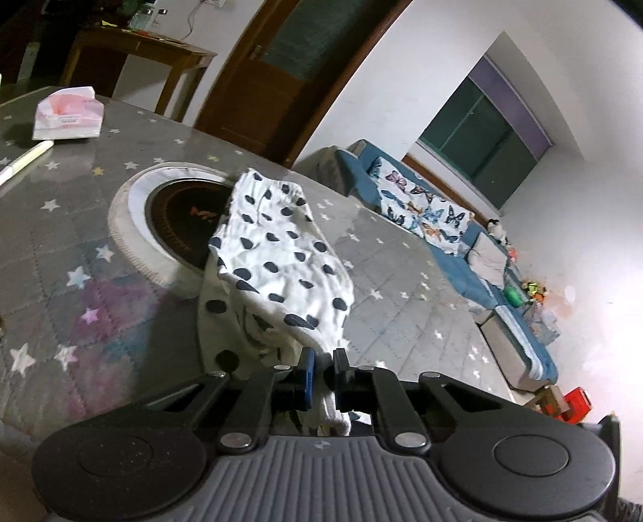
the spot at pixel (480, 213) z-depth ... 126.0 in
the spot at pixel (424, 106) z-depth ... 80.5 in
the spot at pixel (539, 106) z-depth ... 91.6 in
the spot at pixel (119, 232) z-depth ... 10.8 in
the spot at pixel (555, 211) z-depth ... 106.4 in
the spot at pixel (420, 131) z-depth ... 86.3 in
